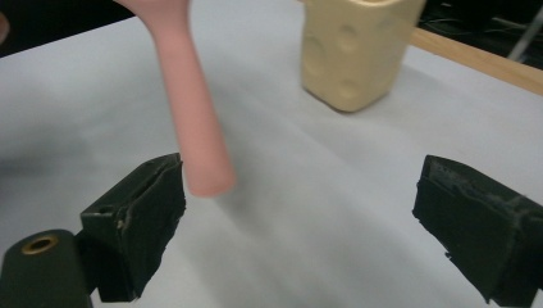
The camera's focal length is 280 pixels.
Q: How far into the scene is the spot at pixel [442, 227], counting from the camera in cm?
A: It's about 8.0 cm away.
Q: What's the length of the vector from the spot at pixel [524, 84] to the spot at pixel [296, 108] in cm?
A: Roughly 27.5 cm.
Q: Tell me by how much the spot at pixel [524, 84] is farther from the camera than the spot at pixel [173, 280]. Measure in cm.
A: by 13.9 cm
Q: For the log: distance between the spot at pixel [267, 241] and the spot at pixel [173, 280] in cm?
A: ~6.9 cm
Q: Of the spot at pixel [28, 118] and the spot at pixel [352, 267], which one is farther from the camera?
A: I think the spot at pixel [28, 118].
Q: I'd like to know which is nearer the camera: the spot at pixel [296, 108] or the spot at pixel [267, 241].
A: It's the spot at pixel [267, 241].
